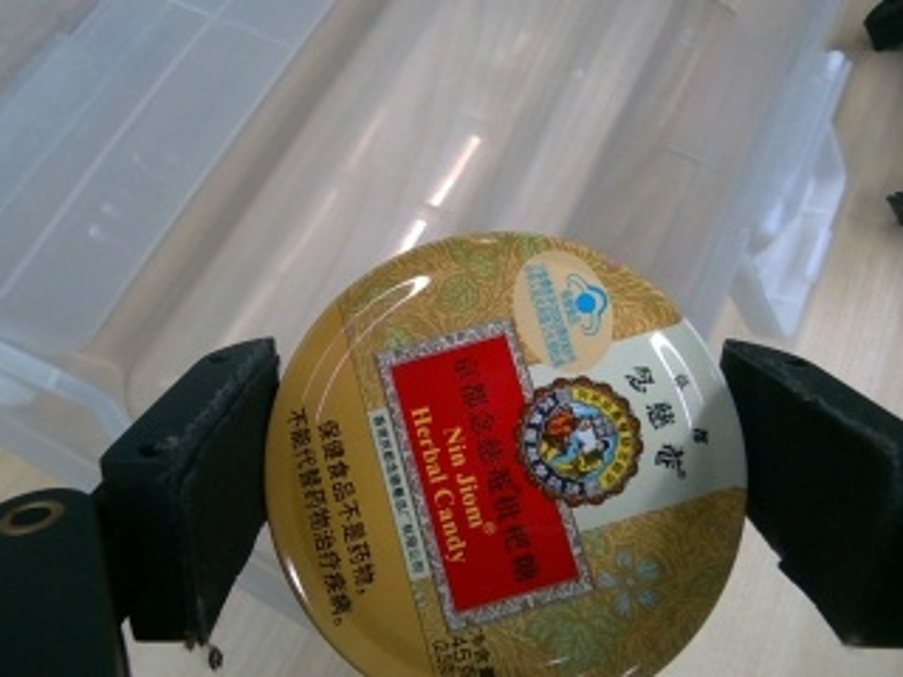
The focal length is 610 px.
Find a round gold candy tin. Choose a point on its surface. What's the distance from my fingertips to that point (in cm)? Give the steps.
Where the fingertips would meet: pixel (498, 373), depth ≈ 11.2 cm
Round gold candy tin: pixel (506, 469), depth ≈ 8.2 cm
Ahead = object depth - fingertip depth = 8.2 - 11.2 = -3.0 cm
Right of the fingertips ≈ -0.2 cm
Down from the fingertips ≈ 1.1 cm
Straight-line distance = sqrt(ahead^2 + right^2 + down^2) = sqrt((-3.0)^2 + (-0.2)^2 + 1.1^2) = 3.2 cm
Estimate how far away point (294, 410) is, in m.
0.084
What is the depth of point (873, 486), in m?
0.067
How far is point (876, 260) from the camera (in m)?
0.256
